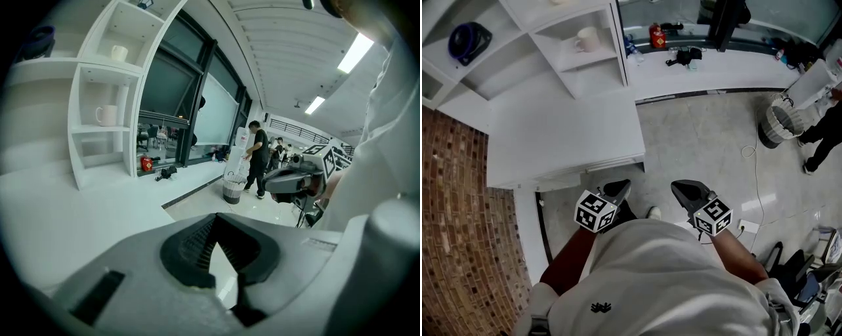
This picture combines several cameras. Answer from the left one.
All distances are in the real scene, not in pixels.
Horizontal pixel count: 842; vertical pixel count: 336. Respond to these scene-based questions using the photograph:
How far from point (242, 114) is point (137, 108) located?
3257 millimetres

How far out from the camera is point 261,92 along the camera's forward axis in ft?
8.74

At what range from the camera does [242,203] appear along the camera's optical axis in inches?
67.75

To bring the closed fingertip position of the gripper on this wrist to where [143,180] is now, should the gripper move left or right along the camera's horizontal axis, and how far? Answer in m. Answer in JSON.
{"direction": "left", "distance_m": 0.801}

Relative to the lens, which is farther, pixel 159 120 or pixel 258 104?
pixel 258 104

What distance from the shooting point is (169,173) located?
1186 mm

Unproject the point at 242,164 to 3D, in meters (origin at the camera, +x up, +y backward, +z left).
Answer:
(0.080, -2.967, -0.936)

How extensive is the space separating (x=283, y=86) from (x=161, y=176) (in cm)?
367.2

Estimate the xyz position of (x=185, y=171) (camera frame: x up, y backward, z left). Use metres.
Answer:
(-0.083, -1.522, 0.428)

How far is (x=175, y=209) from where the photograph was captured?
1241 millimetres

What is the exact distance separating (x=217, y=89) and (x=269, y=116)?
4.51 metres

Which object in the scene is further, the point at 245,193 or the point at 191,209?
the point at 245,193

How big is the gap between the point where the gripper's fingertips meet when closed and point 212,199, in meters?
1.61

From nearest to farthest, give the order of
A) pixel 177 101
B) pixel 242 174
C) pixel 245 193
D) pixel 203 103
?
pixel 177 101 → pixel 203 103 → pixel 245 193 → pixel 242 174

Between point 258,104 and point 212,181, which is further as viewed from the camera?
point 258,104

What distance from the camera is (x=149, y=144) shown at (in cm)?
121.1

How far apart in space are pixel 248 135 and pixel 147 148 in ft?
7.12

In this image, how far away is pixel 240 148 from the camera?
2265 millimetres

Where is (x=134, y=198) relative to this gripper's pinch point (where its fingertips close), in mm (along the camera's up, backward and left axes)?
(-75, -222, 327)

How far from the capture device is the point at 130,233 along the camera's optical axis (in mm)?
208

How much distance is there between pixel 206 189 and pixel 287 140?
213.56 inches

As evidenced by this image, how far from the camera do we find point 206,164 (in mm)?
2110

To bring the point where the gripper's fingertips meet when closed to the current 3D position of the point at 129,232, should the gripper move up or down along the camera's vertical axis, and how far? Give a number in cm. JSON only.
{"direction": "down", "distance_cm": 14.1}

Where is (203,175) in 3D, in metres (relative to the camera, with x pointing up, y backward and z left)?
(-0.160, -1.700, 0.165)

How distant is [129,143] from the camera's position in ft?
1.23

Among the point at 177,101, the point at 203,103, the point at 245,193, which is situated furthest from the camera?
the point at 245,193

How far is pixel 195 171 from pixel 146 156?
30.82 inches
